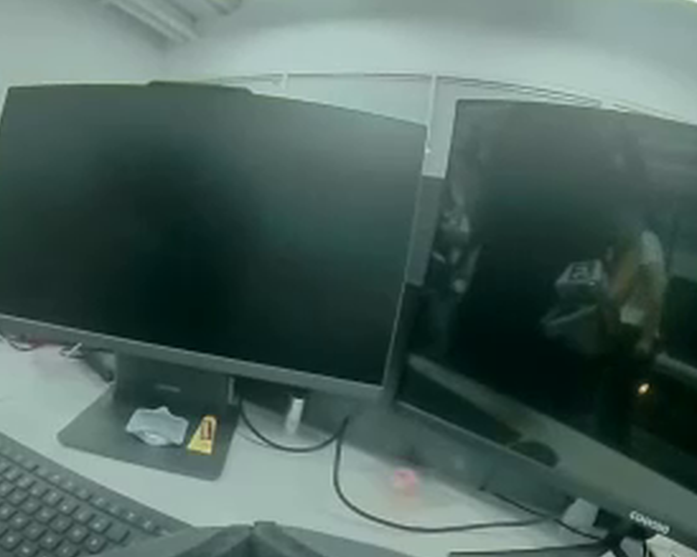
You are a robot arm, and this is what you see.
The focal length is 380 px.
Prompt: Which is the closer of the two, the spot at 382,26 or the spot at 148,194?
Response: the spot at 148,194

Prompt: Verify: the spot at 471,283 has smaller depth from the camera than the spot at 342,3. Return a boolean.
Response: true

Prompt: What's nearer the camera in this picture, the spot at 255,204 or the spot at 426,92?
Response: the spot at 255,204

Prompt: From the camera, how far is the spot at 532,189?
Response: 384 mm

